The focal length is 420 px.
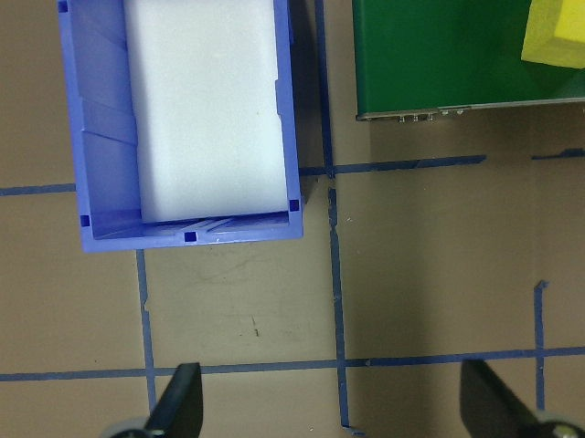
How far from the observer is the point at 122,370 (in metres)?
0.543

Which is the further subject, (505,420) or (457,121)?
(457,121)

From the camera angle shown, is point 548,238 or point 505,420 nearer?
point 505,420

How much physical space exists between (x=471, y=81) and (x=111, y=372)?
1.786ft

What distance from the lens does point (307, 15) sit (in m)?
0.491

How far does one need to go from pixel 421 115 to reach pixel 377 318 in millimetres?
245

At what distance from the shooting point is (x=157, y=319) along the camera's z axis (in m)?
0.535

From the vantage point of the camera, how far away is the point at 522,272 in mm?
505

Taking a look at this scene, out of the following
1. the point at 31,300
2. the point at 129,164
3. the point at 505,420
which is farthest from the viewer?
the point at 31,300

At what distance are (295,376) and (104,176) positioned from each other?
0.326 metres

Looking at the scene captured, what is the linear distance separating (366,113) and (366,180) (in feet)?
0.321

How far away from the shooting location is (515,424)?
0.105 meters

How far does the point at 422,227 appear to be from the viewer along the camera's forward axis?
1.662ft

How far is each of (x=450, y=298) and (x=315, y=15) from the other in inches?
14.68

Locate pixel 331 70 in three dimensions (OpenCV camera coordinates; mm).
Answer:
(41, -175, 496)

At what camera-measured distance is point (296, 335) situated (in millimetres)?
527

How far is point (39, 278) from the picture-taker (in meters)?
0.539

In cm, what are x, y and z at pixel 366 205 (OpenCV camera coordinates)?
(8.4, -1.6, 50.8)

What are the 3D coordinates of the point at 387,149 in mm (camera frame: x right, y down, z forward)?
(108, -83, 501)

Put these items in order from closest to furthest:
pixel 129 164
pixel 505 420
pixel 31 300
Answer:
pixel 505 420 < pixel 129 164 < pixel 31 300

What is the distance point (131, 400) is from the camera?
54.6cm

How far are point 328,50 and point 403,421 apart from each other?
462mm

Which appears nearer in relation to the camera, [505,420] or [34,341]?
[505,420]
